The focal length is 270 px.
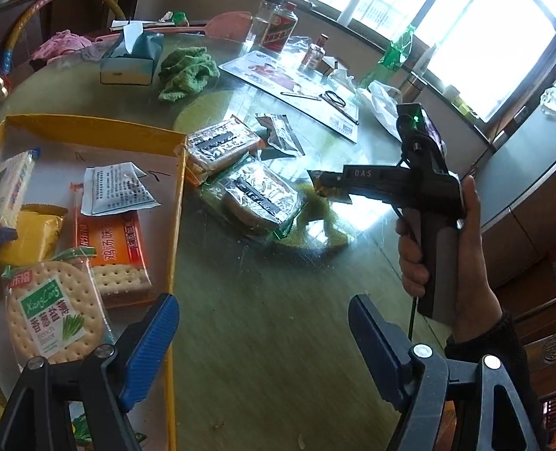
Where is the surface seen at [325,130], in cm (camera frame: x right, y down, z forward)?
(9.3, -18.1, 48.3)

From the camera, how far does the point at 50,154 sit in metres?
0.200

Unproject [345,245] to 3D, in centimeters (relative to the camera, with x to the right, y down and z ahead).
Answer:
(9.3, 2.7, 36.2)

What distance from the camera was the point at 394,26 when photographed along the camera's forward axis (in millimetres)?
1172

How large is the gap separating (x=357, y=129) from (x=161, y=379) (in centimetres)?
57.8

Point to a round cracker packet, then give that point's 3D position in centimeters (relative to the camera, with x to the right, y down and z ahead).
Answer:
(50, 318), at (-13.7, 5.7, 11.1)

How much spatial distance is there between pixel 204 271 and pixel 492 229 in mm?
1516

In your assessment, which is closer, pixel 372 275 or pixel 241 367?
pixel 241 367

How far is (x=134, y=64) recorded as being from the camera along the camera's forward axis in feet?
0.986

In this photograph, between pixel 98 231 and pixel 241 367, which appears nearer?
pixel 98 231

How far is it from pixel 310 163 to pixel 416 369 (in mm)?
360

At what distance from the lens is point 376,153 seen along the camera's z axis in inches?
20.83

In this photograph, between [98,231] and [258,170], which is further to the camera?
[258,170]

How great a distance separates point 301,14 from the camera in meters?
1.186

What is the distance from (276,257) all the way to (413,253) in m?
0.152

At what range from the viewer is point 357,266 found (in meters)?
0.354

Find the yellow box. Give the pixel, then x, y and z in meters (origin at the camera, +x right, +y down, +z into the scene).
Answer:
[93,125], at (-0.186, -0.103, 0.210)

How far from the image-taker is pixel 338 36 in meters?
1.234

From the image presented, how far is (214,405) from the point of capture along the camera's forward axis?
192 millimetres
